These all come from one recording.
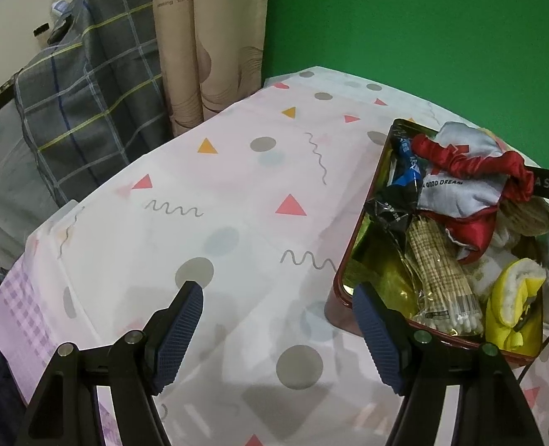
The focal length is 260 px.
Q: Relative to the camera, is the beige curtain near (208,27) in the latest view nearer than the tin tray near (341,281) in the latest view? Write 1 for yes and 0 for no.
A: 0
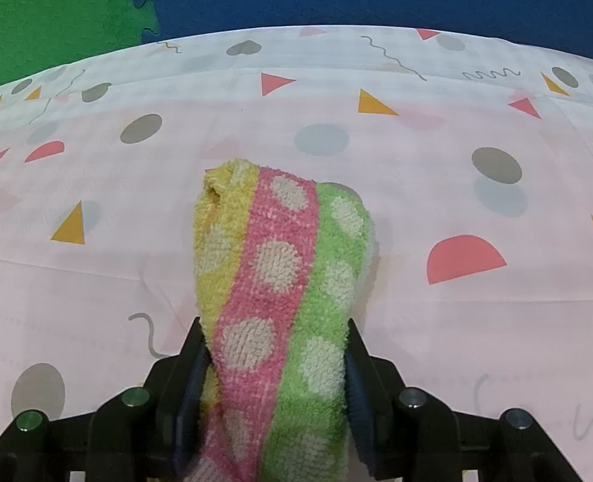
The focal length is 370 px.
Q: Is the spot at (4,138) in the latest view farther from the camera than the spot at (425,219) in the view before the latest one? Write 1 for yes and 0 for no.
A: 1
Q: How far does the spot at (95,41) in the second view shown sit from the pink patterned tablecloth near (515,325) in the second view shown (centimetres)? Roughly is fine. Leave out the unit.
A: 46
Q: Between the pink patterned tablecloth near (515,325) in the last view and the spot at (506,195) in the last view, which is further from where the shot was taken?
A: spot at (506,195) in the last view
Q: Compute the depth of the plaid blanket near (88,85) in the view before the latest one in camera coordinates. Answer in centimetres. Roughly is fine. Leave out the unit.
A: 39
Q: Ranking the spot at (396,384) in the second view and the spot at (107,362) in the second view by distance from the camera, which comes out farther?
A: spot at (107,362) in the second view
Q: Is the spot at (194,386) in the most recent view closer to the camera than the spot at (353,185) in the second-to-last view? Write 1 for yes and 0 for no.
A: 1
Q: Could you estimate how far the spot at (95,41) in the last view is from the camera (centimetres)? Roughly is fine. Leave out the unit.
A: 33
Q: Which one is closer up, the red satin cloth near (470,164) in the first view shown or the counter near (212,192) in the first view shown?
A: red satin cloth
